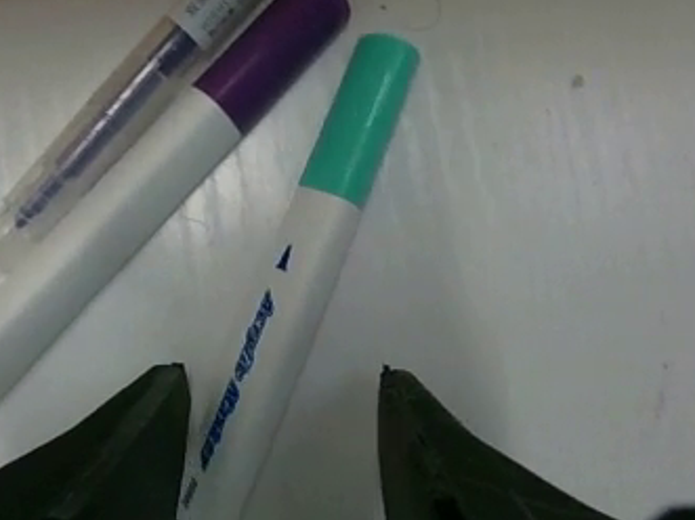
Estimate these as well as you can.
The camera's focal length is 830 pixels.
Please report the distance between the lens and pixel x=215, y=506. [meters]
about 0.150 m

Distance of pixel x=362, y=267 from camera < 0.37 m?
yep

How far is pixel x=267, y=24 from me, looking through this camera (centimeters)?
about 14.5 cm

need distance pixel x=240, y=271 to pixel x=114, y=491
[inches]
about 2.4 in

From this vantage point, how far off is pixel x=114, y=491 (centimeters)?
about 9.6 cm

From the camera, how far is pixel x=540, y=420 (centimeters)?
about 15.7 cm

